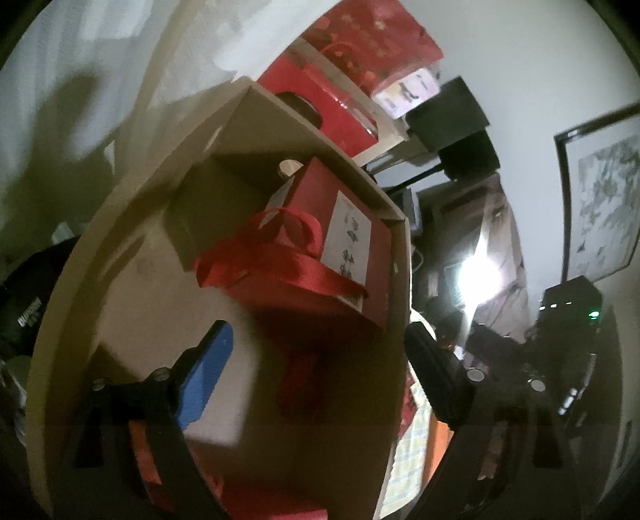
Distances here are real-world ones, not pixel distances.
<question>how far is it the point at (242, 204) to the point at (221, 235)
Reply in plain English.</question>
<answer>4.6 cm</answer>
<question>depth from camera for the point at (268, 245)
Reply in plain English.</question>
<answer>About 14.3 cm from the camera.</answer>
<question>From the camera, how far is the point at (223, 347)? Reply in plain English.</question>
<answer>10.2 cm from the camera.</answer>
